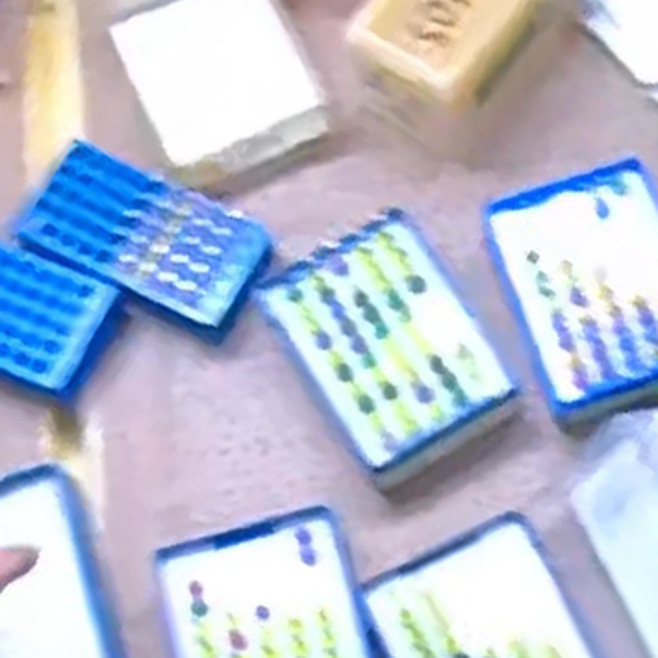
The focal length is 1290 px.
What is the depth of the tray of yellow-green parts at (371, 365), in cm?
58.5
